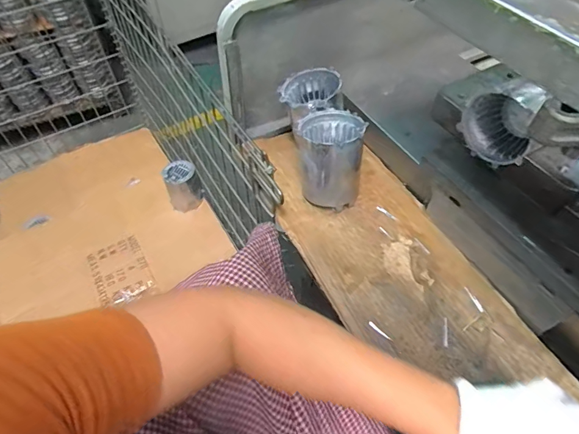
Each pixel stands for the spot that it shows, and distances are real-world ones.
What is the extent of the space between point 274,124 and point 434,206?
0.33m

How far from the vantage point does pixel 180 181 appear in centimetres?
101.0

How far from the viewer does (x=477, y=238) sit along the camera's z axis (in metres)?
0.54

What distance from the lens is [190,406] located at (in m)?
0.42

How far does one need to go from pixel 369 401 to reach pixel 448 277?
26.3 cm

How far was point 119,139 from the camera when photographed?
1.42 metres

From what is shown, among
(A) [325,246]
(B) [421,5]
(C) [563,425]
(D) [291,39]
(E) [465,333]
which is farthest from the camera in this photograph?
(D) [291,39]

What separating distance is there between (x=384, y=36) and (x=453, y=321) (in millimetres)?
507

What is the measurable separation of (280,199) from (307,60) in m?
0.29

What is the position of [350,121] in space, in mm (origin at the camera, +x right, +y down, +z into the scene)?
(88, -140, 584)

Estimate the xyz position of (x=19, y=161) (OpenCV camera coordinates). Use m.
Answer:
(-1.304, -0.266, 1.825)

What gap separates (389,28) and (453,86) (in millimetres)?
222

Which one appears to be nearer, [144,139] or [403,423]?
[403,423]

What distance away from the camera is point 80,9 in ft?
4.78

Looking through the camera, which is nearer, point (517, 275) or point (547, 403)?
point (547, 403)

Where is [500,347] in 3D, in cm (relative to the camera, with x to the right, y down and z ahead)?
(25.3, 15.7, 49.1)

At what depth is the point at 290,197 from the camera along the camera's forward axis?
2.022ft

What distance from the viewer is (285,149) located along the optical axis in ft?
2.31

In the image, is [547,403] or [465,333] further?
[465,333]

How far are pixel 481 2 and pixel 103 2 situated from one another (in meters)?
1.20

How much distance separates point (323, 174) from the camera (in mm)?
564

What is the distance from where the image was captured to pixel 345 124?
59.3 centimetres

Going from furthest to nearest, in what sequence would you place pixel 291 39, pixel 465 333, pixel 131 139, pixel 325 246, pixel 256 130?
pixel 131 139
pixel 256 130
pixel 291 39
pixel 325 246
pixel 465 333
